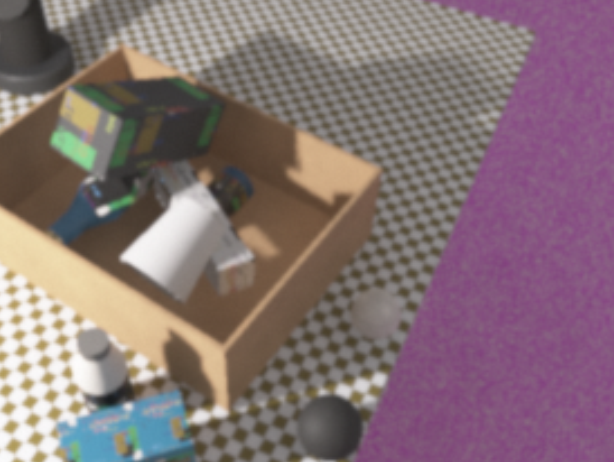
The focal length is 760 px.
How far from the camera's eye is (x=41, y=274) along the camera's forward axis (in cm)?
86.5

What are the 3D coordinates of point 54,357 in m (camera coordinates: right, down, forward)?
(-0.278, 0.139, 0.841)

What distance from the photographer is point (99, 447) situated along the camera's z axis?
695 millimetres

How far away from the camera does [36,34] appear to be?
1.08 metres

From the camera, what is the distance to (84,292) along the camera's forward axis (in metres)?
0.82

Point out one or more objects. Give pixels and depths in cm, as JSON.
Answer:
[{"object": "box", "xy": [135, 124], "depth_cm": 78.0}, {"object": "ball", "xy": [375, 315], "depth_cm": 83.7}]

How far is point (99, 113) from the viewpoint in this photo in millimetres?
768

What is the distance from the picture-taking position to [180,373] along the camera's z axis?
2.674 ft

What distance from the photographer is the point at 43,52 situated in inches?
43.55

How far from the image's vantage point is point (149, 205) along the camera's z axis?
38.91 inches

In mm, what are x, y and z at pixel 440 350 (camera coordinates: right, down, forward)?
(286, 259, 1650)
